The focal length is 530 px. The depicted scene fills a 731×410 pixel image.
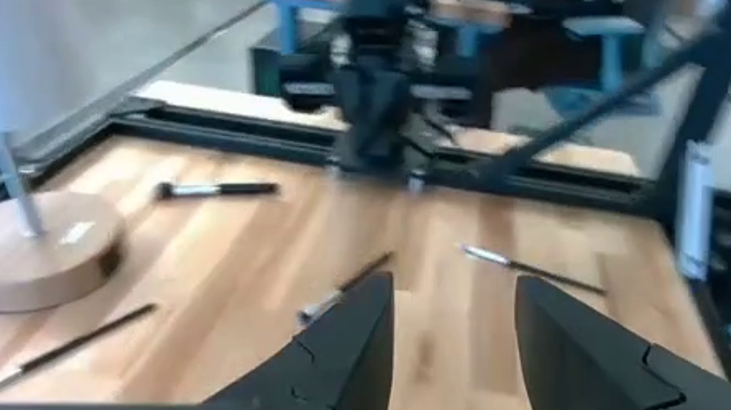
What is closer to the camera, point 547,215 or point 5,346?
point 5,346

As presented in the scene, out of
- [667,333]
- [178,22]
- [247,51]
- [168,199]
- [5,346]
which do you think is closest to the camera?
[5,346]

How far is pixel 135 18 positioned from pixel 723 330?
13.199 feet

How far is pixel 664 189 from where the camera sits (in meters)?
0.615

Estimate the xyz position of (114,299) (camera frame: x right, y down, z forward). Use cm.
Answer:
(-22.3, 8.4, 49.5)

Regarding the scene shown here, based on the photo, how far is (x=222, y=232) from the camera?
0.583 metres

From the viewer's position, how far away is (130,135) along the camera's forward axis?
75.2 cm

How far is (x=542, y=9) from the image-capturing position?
5.425ft

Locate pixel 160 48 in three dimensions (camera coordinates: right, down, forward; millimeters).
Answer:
(-1219, -938, 3304)

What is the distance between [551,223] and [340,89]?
31.0 centimetres

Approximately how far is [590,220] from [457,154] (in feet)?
0.634

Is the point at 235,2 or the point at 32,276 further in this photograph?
the point at 235,2

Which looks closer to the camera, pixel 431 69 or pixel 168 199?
pixel 431 69

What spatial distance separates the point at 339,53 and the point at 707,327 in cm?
44.5

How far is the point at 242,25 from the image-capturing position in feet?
12.402

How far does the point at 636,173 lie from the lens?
0.703 metres

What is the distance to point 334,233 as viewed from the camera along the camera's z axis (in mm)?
592

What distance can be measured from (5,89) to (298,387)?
409 mm

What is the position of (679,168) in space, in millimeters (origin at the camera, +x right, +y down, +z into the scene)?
(371, -44, 594)

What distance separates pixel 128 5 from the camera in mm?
3989

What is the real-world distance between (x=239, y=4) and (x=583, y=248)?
4.185 metres

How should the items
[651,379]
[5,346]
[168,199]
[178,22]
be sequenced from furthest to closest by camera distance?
[178,22] → [168,199] → [5,346] → [651,379]

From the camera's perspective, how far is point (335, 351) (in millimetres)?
71
